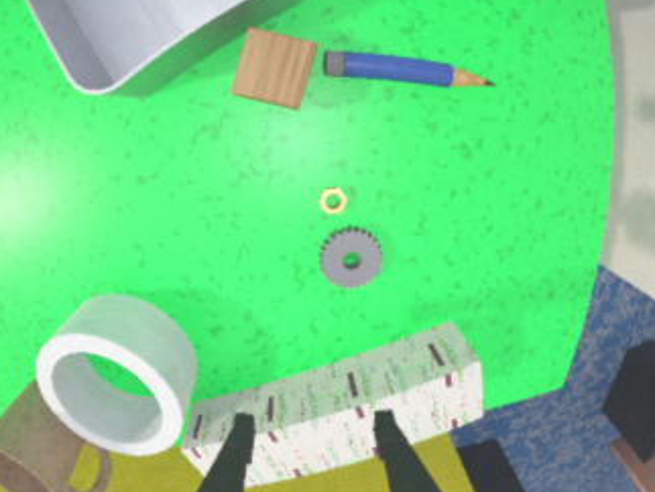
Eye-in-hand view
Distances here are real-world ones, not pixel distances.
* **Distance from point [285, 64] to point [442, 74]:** 80 mm
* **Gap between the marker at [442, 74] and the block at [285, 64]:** 5 mm
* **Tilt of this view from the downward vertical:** 20°
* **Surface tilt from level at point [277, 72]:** 0°
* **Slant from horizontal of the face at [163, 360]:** 89°
